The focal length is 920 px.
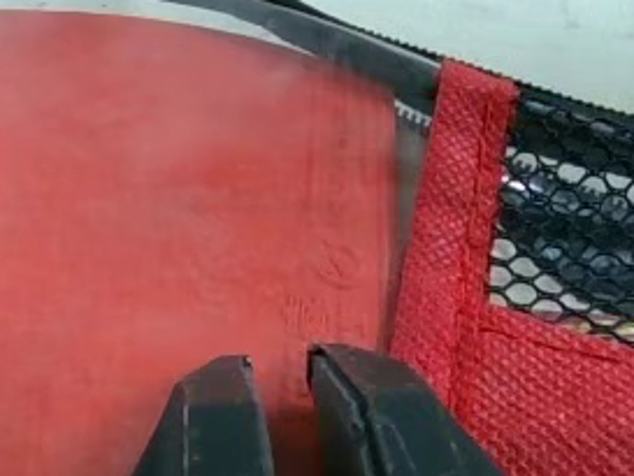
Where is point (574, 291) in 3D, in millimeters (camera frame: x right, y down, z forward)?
(32, 7, 119)

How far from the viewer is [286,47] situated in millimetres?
141

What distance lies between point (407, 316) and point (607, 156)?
3.7 centimetres

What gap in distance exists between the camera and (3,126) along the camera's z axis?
12.8 centimetres

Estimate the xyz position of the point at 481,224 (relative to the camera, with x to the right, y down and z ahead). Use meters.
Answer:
(0.021, -0.002, 0.121)

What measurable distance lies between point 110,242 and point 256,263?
0.019 m

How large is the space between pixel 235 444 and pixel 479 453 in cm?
2.1

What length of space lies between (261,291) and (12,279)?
31 mm

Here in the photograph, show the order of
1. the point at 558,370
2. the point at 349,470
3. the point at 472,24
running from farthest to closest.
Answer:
the point at 472,24 → the point at 558,370 → the point at 349,470

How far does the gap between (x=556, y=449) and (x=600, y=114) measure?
0.163 ft

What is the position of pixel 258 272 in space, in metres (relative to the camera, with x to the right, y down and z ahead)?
(-0.008, 0.004, 0.115)

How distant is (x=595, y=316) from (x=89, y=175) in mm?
68

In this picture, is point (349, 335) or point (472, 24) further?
point (472, 24)

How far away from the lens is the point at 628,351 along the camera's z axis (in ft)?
0.371

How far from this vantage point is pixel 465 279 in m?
0.116

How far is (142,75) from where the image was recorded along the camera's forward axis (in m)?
0.136

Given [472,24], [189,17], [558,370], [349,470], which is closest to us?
[349,470]

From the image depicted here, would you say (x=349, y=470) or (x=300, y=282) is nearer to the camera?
(x=349, y=470)

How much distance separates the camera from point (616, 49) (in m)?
0.195

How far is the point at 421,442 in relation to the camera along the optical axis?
3.06 inches

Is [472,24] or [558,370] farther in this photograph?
[472,24]

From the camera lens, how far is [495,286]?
0.383ft

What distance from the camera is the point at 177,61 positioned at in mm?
138
